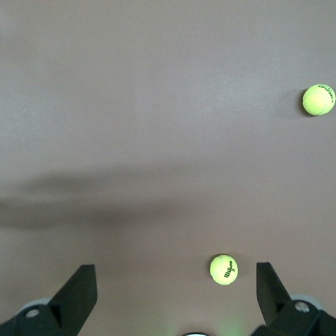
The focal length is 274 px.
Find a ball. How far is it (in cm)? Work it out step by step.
Location: (223, 269)
Endpoints: (209, 269), (238, 269)
Size in the image = 238 - 209 = 29 px
Real size ≈ 6.9 cm
Depth = focal length × real size / size in the image = 274 × 6.9 / 29 = 65.2 cm
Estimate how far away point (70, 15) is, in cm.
60.6
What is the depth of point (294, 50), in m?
0.609
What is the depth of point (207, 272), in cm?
70.6
